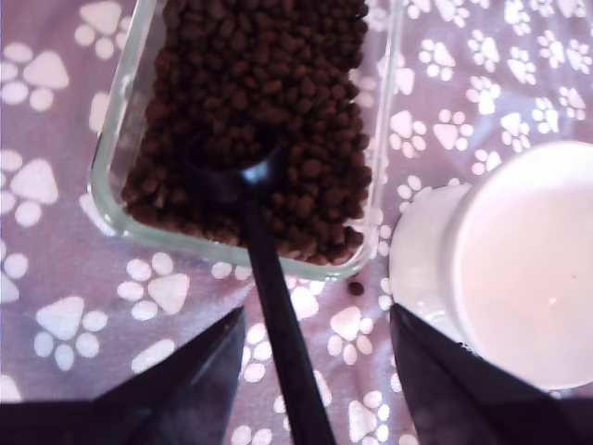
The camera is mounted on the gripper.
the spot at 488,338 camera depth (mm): 222
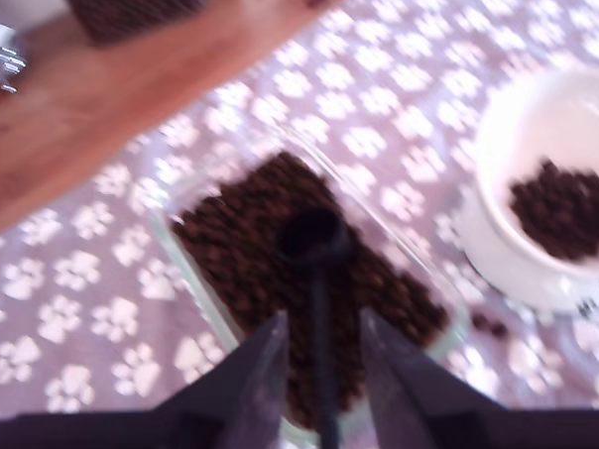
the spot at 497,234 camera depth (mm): 274
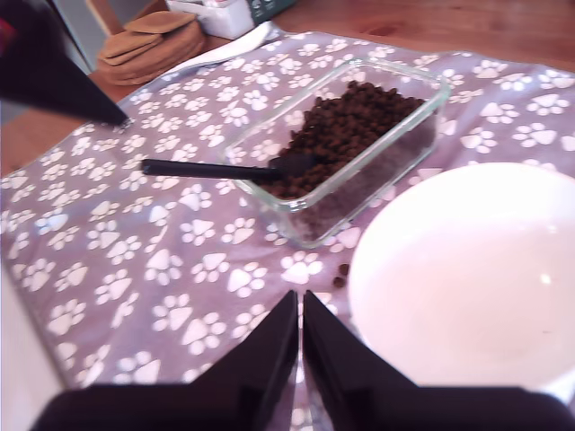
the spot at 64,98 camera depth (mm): 236
